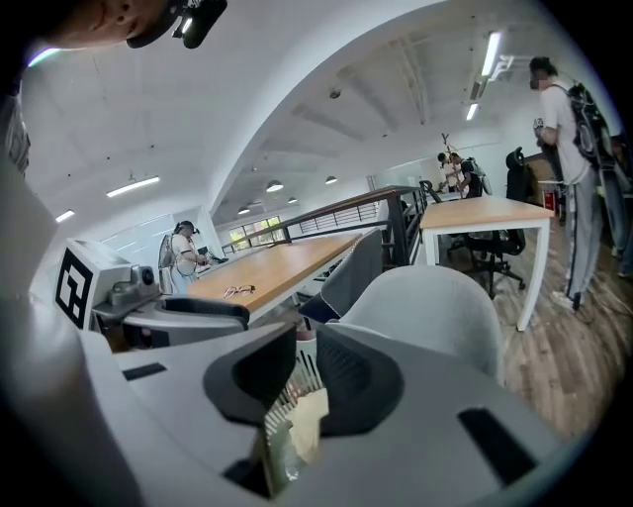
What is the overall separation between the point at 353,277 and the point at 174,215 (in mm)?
4302

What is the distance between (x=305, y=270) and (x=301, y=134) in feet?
14.086

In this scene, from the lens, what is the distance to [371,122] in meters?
3.363

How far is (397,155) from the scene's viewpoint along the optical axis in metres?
4.228

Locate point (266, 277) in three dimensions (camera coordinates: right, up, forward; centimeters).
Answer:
(-19.1, -10.8, 62.3)

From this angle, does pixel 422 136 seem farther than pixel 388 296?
Yes

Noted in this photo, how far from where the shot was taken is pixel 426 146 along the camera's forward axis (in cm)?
349.8

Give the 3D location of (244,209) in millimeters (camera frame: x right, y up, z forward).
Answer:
(-2551, 1667, 5372)

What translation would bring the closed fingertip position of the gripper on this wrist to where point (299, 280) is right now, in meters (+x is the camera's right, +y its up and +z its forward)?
(-0.038, -0.053, 0.450)

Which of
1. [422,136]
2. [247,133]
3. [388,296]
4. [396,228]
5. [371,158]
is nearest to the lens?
[388,296]

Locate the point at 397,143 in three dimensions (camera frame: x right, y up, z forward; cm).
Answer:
(294.1, 374.3, 400.9)

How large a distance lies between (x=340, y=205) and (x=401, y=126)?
536.3cm

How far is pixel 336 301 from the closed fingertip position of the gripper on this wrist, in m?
0.471

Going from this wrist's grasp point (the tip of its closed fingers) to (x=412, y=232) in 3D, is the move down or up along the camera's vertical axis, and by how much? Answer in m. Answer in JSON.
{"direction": "up", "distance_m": 0.277}

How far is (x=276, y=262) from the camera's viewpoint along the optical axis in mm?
830

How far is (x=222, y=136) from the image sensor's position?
184.0 centimetres

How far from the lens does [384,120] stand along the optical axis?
3.273 m

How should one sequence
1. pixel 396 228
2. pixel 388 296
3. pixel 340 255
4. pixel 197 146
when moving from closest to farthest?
pixel 388 296, pixel 340 255, pixel 396 228, pixel 197 146

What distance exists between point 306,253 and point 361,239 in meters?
0.367

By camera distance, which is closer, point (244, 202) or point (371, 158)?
point (371, 158)

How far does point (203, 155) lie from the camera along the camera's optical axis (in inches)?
103.20

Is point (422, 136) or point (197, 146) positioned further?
point (422, 136)

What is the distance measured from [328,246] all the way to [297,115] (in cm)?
350.4

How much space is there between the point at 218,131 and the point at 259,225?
4.544m

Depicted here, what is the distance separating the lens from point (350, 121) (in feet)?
10.565

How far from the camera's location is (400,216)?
882mm

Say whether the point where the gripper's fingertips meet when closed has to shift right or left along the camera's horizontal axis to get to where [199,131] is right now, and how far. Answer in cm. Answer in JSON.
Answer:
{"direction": "left", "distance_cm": 210.1}
